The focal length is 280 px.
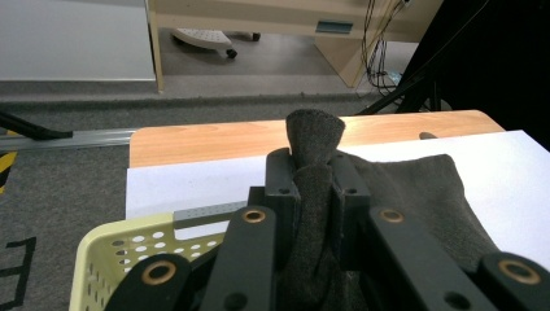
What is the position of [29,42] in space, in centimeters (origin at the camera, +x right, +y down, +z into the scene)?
(-93.5, -43.2, 106.2)

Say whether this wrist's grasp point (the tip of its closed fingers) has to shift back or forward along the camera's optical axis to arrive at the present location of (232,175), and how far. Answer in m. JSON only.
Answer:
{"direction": "forward", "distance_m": 0.265}

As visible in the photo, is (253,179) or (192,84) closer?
(253,179)

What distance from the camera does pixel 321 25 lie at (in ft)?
4.757

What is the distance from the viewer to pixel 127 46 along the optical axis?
1.192 m

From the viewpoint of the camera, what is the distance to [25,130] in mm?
993

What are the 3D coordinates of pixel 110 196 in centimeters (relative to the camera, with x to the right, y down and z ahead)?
(-57.2, 14.1, 97.4)

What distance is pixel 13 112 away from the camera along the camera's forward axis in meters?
1.133

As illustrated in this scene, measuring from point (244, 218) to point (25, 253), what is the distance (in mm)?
1054

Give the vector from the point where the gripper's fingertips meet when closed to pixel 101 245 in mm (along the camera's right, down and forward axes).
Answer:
(-142, 61, 100)

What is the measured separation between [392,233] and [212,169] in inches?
13.08

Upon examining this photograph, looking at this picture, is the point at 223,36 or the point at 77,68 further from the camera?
the point at 223,36

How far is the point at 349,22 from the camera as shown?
58.38 inches

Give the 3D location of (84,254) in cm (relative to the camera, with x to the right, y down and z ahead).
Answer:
(-13.6, 7.1, 19.9)

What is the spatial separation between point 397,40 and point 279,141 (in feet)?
5.040

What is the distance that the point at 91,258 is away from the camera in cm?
20.6

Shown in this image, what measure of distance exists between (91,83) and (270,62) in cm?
101.4

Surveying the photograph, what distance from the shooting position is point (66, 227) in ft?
2.862

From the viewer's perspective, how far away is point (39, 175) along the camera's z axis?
971 mm

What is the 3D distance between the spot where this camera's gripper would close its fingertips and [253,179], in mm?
273

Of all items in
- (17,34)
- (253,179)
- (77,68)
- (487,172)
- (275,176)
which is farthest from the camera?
(77,68)

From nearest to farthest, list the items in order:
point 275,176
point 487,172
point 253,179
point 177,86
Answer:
point 275,176
point 253,179
point 487,172
point 177,86

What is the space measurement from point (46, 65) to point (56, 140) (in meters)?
0.337

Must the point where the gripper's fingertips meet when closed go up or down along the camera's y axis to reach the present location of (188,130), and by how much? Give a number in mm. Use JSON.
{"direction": "up", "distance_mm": 48}

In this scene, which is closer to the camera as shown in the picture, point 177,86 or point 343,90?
point 177,86

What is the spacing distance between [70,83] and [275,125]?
1.241 m

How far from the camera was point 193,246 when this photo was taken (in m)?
0.264
